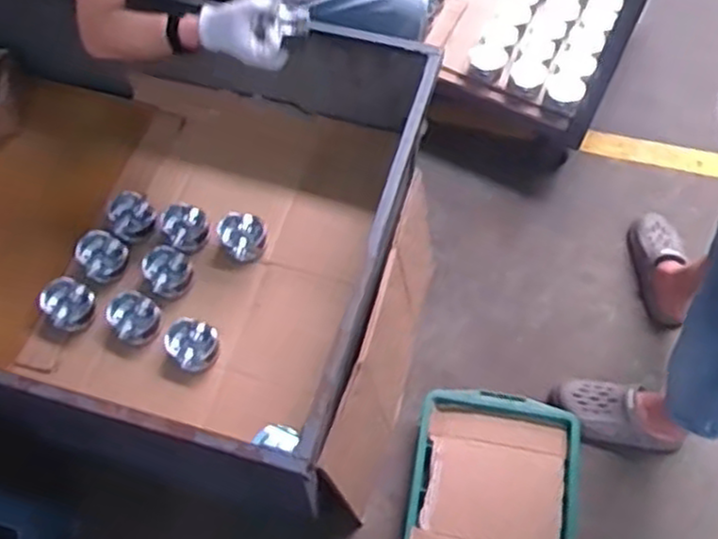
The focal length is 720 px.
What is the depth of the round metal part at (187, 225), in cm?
132.4
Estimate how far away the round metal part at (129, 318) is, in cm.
122.1
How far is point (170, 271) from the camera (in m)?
1.260
